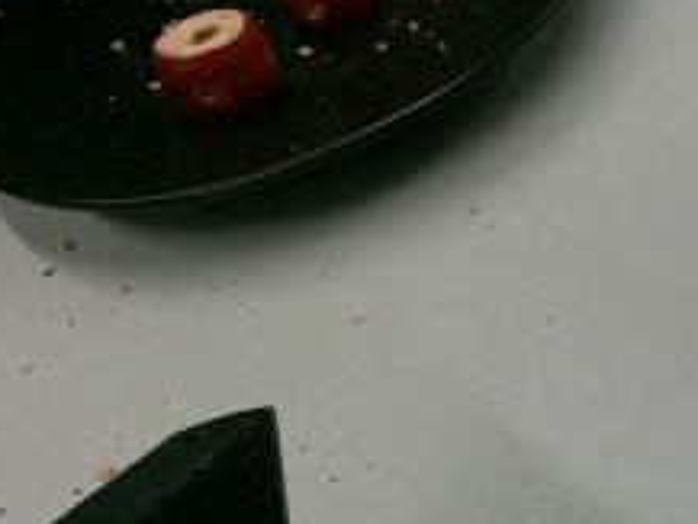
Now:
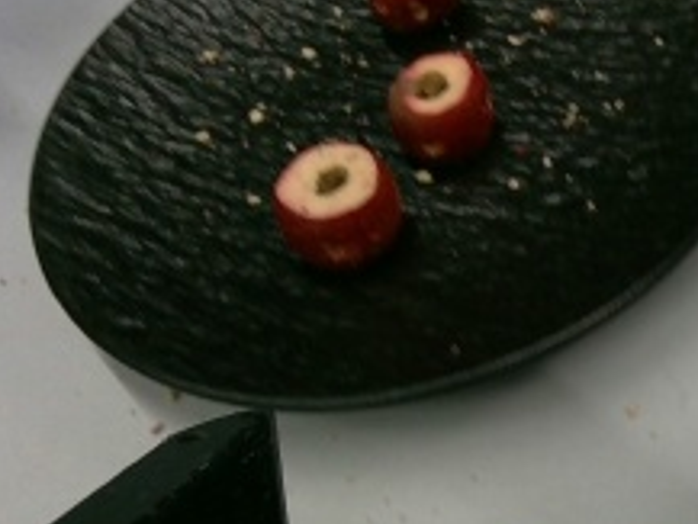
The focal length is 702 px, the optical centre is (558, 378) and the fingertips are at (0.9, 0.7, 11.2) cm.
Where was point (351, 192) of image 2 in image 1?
[218, 38]
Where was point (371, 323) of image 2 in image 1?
[236, 150]
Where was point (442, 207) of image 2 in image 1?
[318, 72]
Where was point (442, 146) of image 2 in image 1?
[322, 9]
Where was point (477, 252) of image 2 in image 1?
[341, 96]
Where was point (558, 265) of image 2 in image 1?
[406, 87]
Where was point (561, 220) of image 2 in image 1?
[416, 61]
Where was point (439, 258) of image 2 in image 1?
[306, 106]
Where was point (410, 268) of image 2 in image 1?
[279, 114]
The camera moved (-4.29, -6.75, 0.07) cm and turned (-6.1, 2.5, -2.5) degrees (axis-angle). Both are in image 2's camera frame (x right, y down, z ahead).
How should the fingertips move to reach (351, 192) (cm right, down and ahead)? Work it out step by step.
In image 1: (218, 38)
Lens distortion: small
With the camera's turn undone = (218, 38) rotated by (6.1, -2.5, 2.5) degrees = (175, -86)
Disparity in y = -86 - 192 = -278 px
Pixels from centre = -86 - 378 = -464 px
Depth = (focal length * move down - pixels from centre * move ahead) / disparity = (702 * (-6.75) - (-464) * 0.07) / (-278) = (-4738.5 - (-32.48)) / (-278) = -4706.02 / (-278) = 16.9 cm
Right of the camera = (x - centre x) * depth / focal length = (351 - 558) * 16.9 / 702 = -5.0 cm
Down from the camera = (y - centre y) * depth / focal length = (192 - 378) * 16.9 / 702 = -4.5 cm
From the fingertips = (right, down, depth) - fingertips = (-5.0, -4.5, 16.9) - (0.9, 0.7, 11.2) = (-5.9, -5.2, 5.7) cm
Between the fingers? no
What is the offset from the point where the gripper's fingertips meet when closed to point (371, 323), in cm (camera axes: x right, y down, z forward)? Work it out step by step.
In image 1: (236, 150)
Lens distortion: small
With the camera's turn undone = (236, 150) rotated by (6.1, -2.5, 2.5) degrees = (196, 42)
Disparity in y = 42 - 323 = -281 px
Pixels from centre = 42 - 378 = -336 px
Depth = (focal length * move down - pixels from centre * move ahead) / disparity = (702 * (-6.75) - (-336) * 0.07) / (-281) = (-4738.5 - (-23.52)) / (-281) = -4714.98 / (-281) = 16.8 cm
Right of the camera = (x - centre x) * depth / focal length = (371 - 558) * 16.8 / 702 = -4.5 cm
Down from the camera = (y - centre y) * depth / focal length = (323 - 378) * 16.8 / 702 = -1.3 cm
From the fingertips = (right, down, depth) - fingertips = (-4.5, -1.3, 16.8) - (0.9, 0.7, 11.2) = (-5.4, -2.0, 5.6) cm
Between the fingers? no
